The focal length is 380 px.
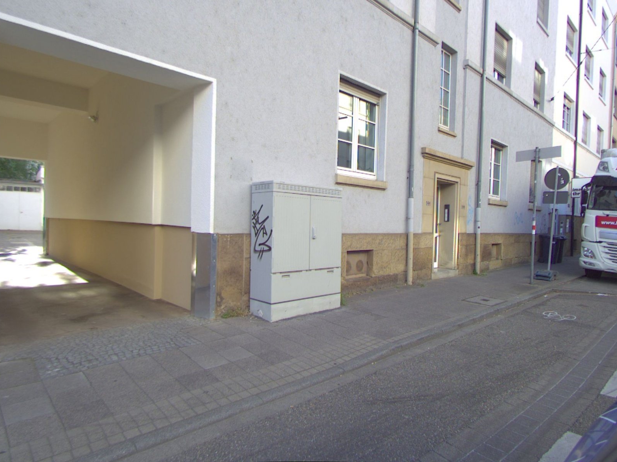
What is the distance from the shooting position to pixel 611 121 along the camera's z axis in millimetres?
24133

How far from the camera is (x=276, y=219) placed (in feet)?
16.8

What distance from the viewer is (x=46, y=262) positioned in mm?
10295

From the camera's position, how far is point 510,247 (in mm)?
12669

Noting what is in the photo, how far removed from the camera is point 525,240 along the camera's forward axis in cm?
1360

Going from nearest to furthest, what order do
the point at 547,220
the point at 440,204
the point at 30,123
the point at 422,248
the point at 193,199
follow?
the point at 193,199, the point at 422,248, the point at 440,204, the point at 30,123, the point at 547,220

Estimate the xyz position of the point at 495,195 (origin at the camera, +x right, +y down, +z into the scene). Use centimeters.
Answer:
(594, -109, 1221)

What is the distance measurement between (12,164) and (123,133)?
105 ft

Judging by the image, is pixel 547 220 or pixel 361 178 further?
pixel 547 220

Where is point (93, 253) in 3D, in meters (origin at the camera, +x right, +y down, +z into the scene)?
(-5.02, 0.50, 8.90)

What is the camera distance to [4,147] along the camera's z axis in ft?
38.0

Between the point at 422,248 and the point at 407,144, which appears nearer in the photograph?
the point at 407,144

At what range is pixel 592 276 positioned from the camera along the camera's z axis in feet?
37.6

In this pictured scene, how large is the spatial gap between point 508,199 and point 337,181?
8054 millimetres

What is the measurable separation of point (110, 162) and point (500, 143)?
11160 mm

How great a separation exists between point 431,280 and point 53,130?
462 inches

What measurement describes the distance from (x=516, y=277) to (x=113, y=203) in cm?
975

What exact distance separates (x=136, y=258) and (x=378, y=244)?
15.0 feet

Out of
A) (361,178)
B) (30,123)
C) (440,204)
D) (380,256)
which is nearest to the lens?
(361,178)

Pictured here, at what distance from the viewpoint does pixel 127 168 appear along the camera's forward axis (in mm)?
7009

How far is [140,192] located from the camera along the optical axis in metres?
6.59

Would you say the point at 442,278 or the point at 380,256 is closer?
the point at 380,256

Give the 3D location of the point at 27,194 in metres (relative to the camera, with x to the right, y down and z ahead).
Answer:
(-17.88, -2.26, 24.19)
